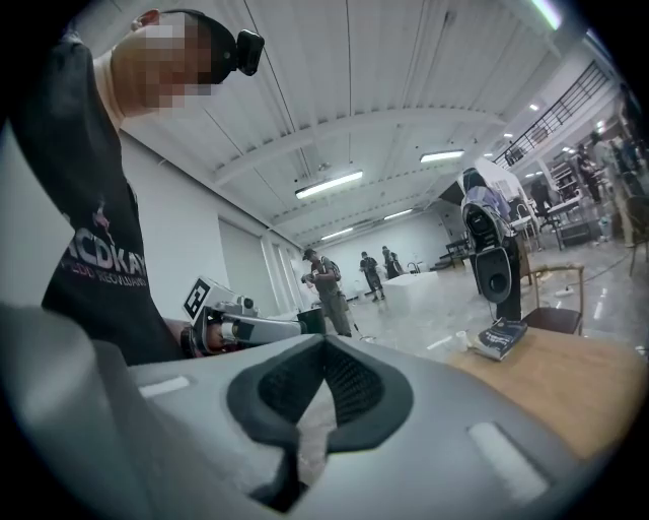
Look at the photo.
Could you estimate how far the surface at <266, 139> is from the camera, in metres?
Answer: 1.574 m
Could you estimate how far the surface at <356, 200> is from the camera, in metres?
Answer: 3.913 m
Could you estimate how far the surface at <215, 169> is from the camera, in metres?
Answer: 1.656 m
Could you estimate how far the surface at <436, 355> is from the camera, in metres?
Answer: 1.211 m
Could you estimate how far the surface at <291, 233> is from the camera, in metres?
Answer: 4.590 m
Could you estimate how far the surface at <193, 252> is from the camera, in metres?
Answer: 1.371 m
